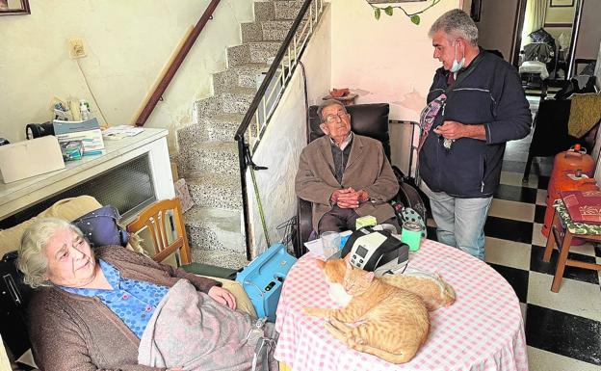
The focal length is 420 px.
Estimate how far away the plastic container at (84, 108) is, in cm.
217.3
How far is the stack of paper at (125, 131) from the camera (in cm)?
224.4
